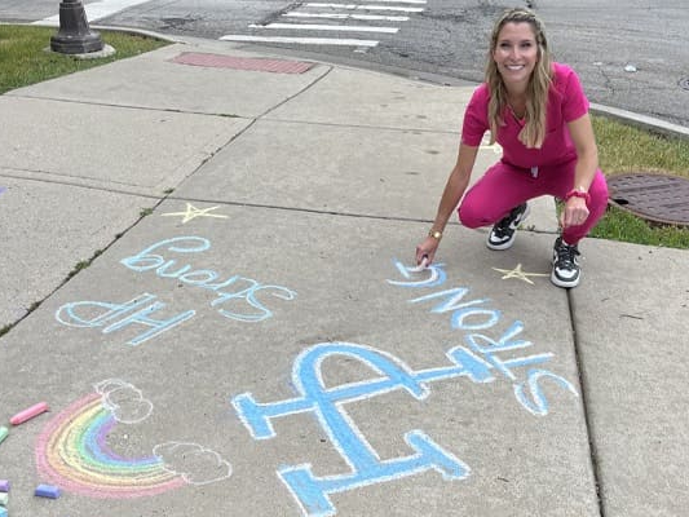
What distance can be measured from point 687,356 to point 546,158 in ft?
3.79

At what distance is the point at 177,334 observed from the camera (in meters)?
3.06

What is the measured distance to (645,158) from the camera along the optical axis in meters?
5.39

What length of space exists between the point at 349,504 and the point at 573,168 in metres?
2.23

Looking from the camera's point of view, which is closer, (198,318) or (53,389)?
(53,389)

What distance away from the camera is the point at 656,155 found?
546 centimetres

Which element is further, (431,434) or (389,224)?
(389,224)

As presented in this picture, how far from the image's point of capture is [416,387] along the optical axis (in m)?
2.76

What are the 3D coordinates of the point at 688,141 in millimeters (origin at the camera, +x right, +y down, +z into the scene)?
(2699, -918, 5884)

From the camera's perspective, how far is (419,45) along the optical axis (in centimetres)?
1003

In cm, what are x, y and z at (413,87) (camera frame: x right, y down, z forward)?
(68, -170, 749)

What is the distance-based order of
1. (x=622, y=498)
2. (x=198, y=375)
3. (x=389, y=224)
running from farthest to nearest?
(x=389, y=224) > (x=198, y=375) > (x=622, y=498)

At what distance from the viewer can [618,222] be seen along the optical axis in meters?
4.25

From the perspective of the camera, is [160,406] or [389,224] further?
[389,224]

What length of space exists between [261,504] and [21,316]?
1.53 metres

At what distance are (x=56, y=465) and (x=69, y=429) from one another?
170mm

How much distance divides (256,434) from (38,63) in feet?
20.8

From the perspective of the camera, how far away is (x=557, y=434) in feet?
8.31

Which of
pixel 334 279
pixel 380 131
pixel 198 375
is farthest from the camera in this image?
pixel 380 131

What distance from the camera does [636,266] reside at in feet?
12.3

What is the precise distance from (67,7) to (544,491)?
7584 mm

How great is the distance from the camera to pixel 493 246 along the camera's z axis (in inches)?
154

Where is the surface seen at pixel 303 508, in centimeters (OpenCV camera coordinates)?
(-12, 73, 220)
